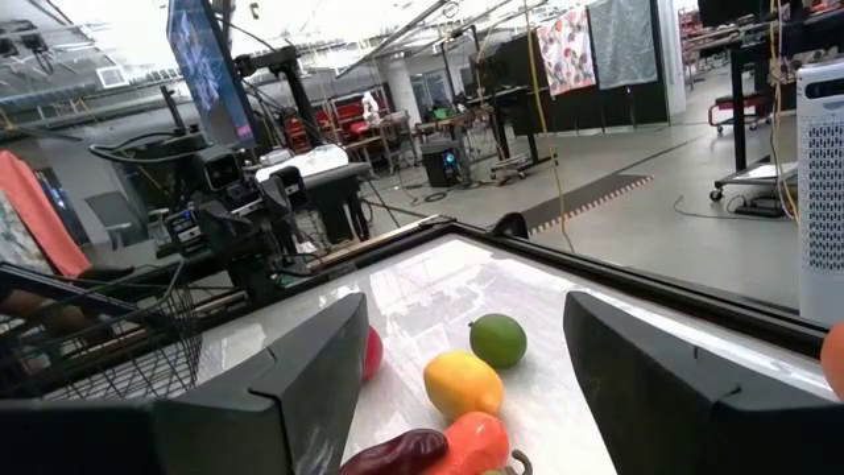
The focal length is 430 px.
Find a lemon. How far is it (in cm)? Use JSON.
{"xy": [464, 388], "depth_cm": 32.5}
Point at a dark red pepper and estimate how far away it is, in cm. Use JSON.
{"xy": [405, 454], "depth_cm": 26.0}
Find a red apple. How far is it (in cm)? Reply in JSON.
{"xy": [379, 348], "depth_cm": 43.6}
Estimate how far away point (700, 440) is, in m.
0.061
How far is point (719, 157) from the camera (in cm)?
376.4
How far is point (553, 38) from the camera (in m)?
5.835
